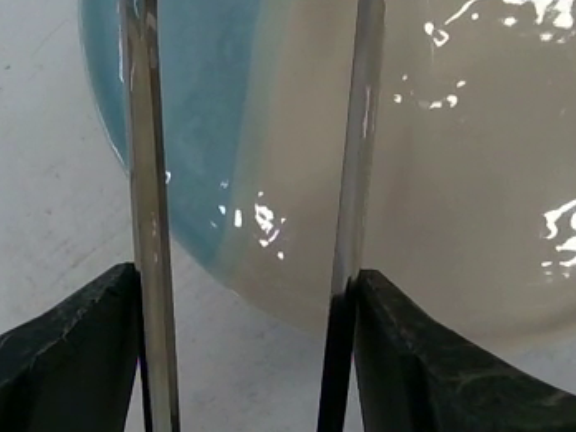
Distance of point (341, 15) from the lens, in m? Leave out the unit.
0.190
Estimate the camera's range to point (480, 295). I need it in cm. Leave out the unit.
19.4
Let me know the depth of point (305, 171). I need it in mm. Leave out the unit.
204
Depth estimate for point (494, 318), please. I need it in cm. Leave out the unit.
19.3
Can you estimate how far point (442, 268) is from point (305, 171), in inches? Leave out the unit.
2.0
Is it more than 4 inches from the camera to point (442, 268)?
Yes
